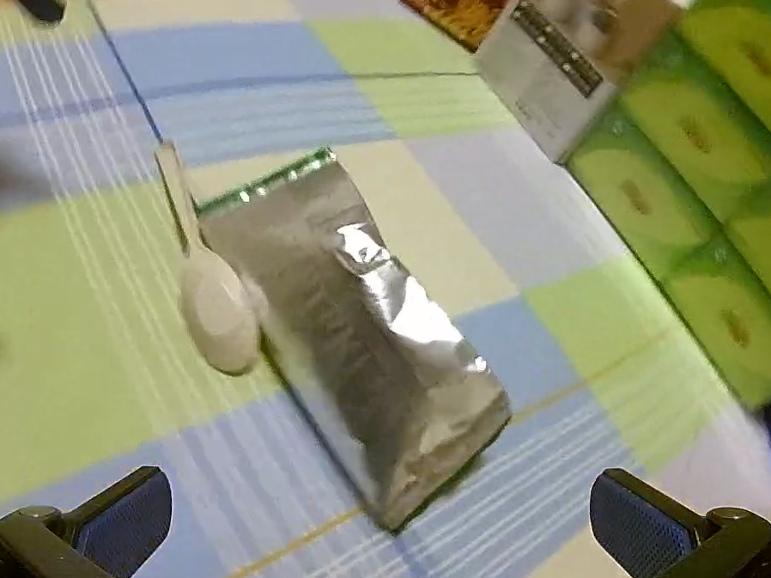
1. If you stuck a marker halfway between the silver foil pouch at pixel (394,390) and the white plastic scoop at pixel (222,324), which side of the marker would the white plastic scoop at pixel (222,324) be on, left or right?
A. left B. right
A
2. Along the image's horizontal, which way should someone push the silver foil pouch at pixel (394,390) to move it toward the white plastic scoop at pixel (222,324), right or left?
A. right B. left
B
